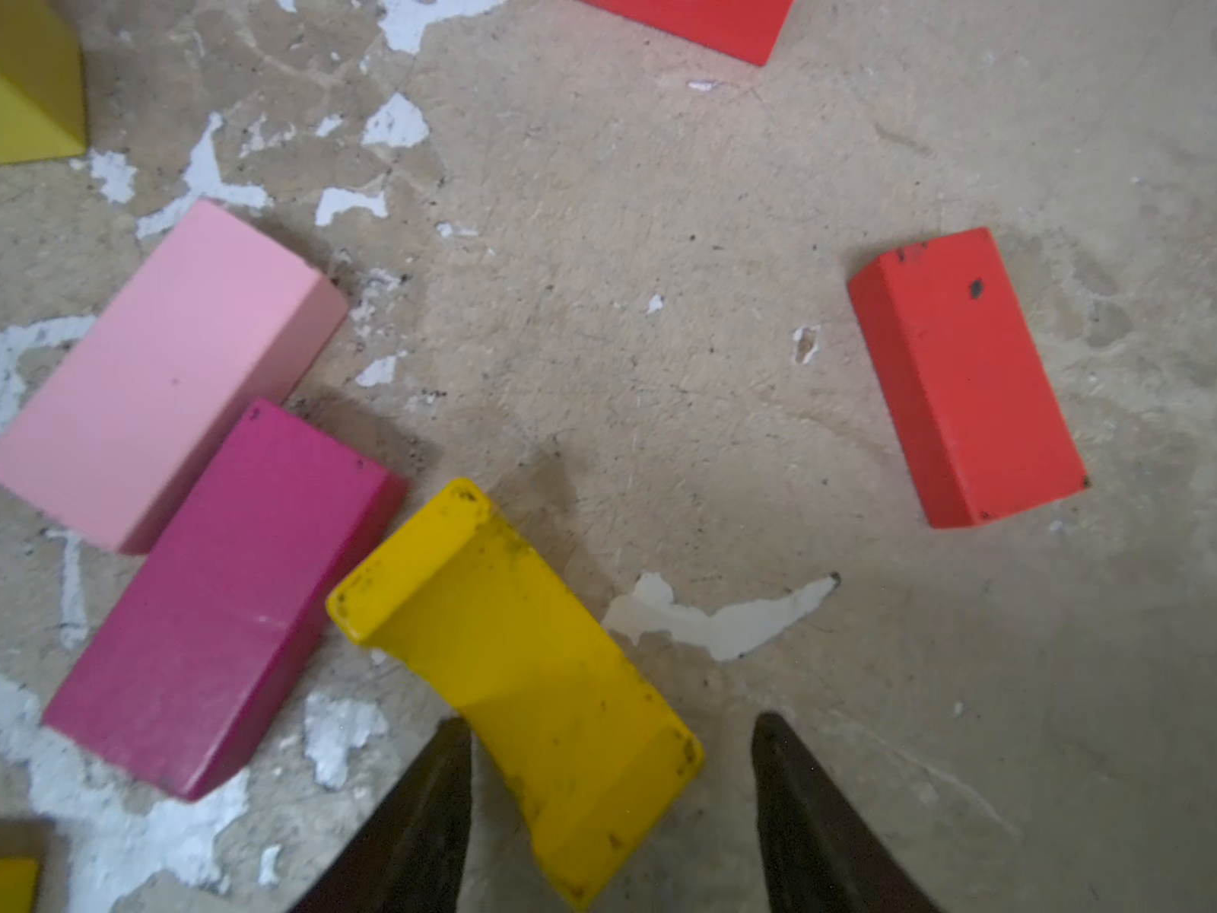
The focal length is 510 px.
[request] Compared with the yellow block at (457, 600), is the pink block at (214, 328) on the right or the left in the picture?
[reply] left
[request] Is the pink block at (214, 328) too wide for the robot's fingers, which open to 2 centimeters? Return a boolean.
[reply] True
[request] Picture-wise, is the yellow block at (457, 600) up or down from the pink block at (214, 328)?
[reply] down
